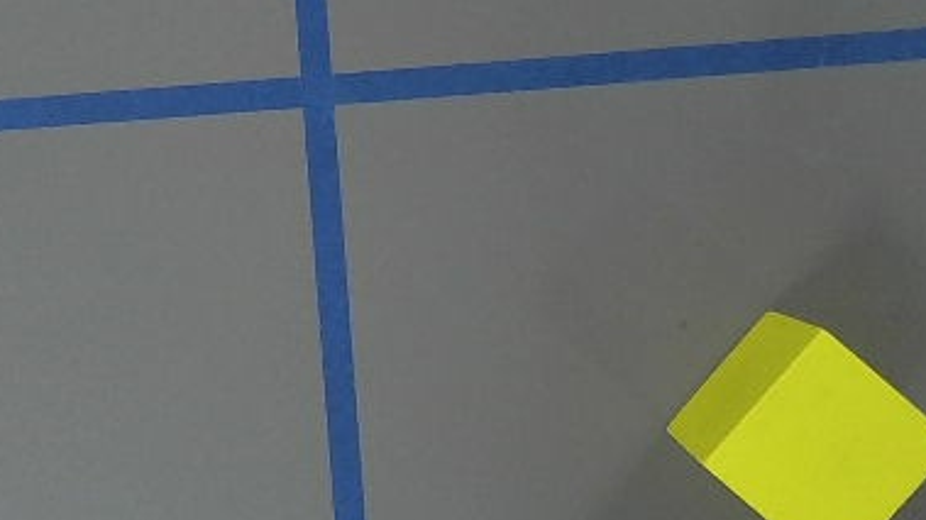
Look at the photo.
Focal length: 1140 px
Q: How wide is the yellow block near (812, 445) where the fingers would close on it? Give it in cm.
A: Just about 6.5 centimeters.
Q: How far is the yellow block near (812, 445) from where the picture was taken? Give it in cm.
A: 31.5 centimeters from the camera.
